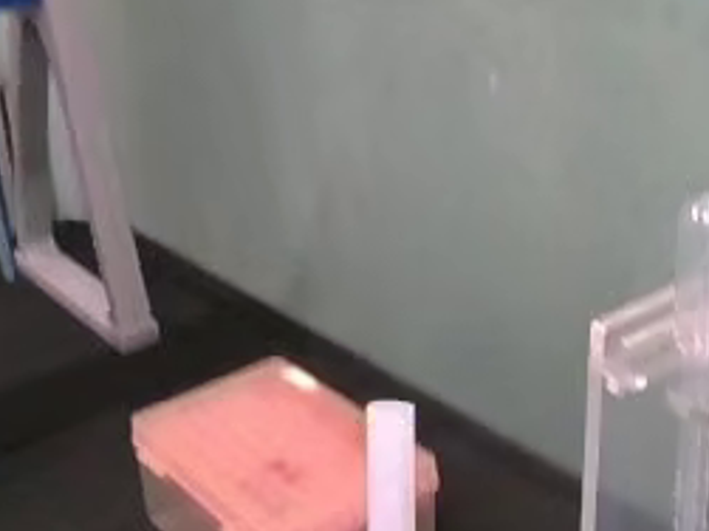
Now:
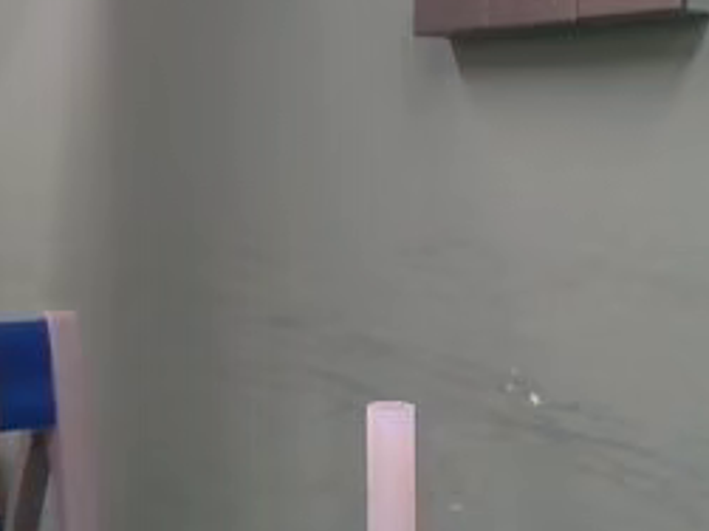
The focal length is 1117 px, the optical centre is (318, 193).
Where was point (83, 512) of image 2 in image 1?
[85, 95]
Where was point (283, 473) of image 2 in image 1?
[308, 69]
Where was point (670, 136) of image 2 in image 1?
out of view
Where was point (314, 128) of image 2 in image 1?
out of view
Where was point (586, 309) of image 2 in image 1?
out of view
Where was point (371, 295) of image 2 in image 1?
out of view
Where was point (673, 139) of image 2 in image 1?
out of view
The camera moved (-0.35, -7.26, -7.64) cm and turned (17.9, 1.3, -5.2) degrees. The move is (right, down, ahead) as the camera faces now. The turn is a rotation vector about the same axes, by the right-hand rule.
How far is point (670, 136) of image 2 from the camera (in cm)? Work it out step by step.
In image 1: out of view, so can't triangulate
Depth ≈ 77.2 cm
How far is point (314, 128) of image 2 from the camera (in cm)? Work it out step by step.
In image 1: out of view, so can't triangulate
Depth ≈ 109.6 cm
